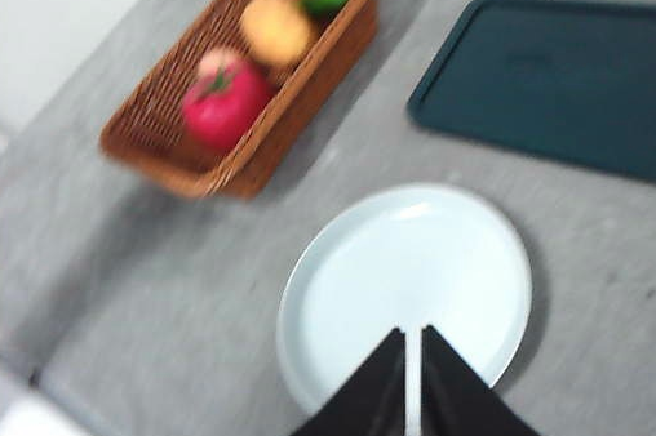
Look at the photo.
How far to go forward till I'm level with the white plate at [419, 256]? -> 28.3 centimeters
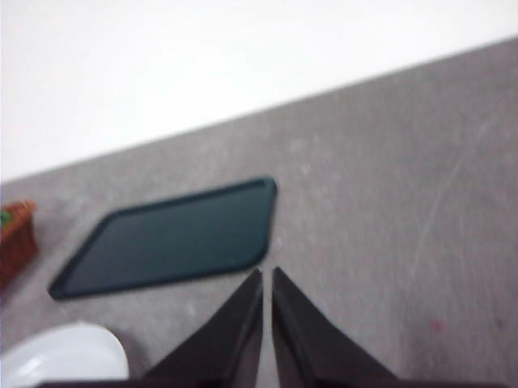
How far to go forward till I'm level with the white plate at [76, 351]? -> 15.1 centimeters
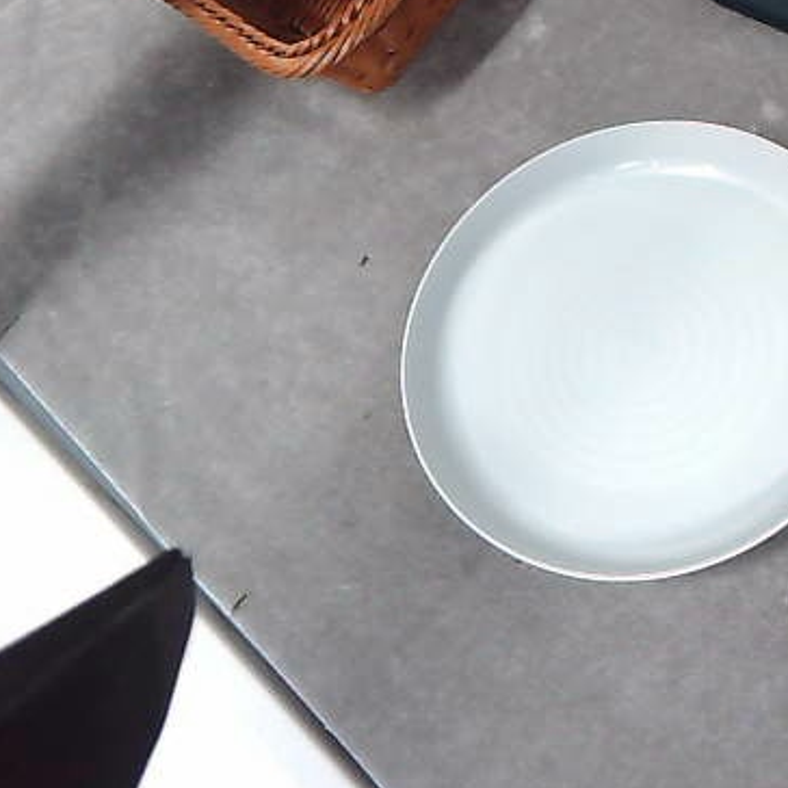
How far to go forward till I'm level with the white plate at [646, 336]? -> 24.9 centimeters
